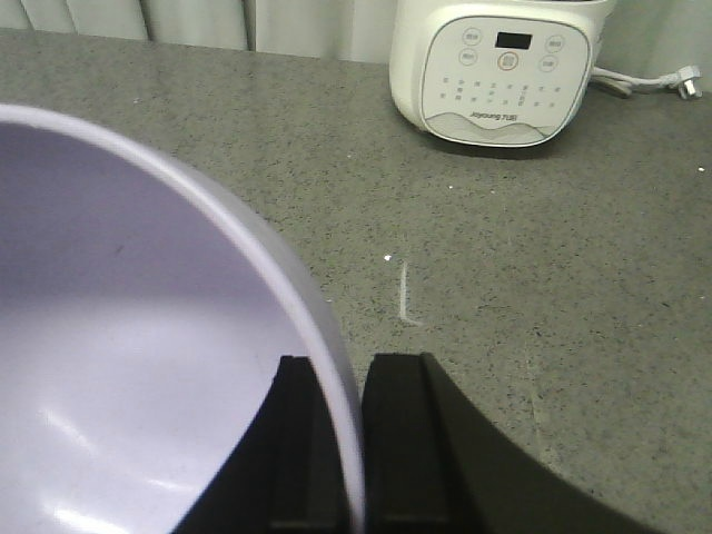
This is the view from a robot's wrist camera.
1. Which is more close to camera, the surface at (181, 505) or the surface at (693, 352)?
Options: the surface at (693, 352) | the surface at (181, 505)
the surface at (181, 505)
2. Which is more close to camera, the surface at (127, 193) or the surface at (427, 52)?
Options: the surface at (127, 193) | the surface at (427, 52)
the surface at (127, 193)
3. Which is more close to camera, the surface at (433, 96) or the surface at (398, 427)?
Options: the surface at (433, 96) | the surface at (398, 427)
the surface at (398, 427)
